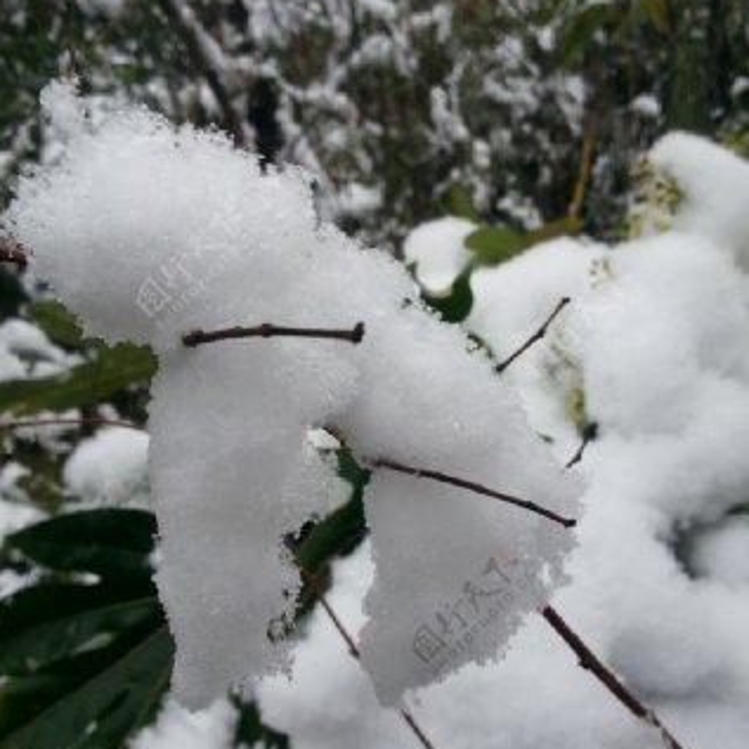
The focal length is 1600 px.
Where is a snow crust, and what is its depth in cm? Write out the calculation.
Location: (268, 400)
Edges: (50, 93), (485, 660)
Apparent size = √((485 - 50)² + (660 - 93)²) = 715 px
Physical size ≈ 17.6 cm
Distance = focal length · physical size / apparent size = 1600 · 17.6 / 715 = 39.4 cm
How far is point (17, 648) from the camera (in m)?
0.655
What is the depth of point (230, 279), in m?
0.394
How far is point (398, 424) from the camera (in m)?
0.407
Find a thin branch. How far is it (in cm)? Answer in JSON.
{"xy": [428, 745], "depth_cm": 47.7}
